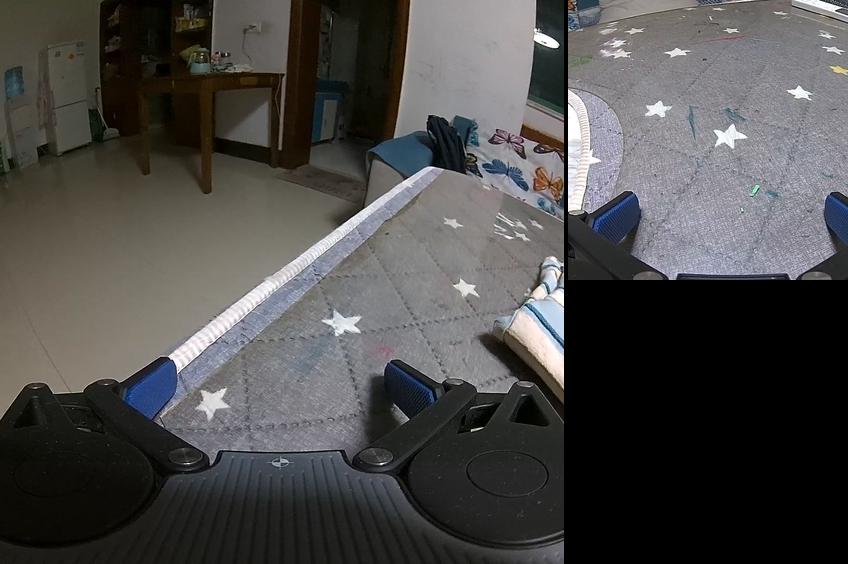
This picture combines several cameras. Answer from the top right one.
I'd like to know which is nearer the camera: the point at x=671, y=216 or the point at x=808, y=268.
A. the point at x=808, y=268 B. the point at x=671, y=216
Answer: A.
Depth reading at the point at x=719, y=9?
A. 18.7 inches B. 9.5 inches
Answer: A.
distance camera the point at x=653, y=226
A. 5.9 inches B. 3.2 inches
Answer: A.
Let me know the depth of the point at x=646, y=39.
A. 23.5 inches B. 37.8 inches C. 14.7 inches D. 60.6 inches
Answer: C.
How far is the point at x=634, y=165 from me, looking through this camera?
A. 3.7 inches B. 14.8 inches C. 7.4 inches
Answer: C.
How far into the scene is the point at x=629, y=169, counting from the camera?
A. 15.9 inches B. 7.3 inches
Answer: B.
